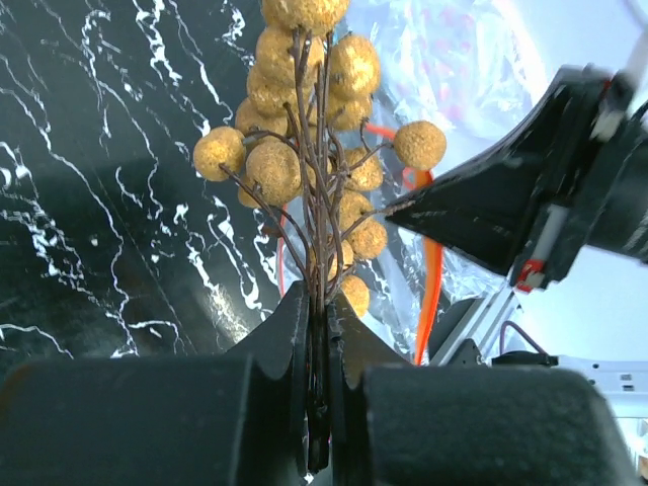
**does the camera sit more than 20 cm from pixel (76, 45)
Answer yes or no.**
Yes.

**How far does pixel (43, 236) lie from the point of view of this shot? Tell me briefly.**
Roughly 29.9 cm from the viewpoint.

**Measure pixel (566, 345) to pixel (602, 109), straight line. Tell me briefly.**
About 73.5 cm, straight-line.

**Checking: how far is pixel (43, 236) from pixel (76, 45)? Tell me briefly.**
About 19.0 cm.

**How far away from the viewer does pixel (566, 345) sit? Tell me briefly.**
It's about 74.8 cm away.

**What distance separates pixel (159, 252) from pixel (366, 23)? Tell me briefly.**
Around 50.5 cm, point to point.

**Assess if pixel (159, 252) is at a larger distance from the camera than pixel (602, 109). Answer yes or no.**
Yes.

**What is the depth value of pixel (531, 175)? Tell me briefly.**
Approximately 19.0 cm.

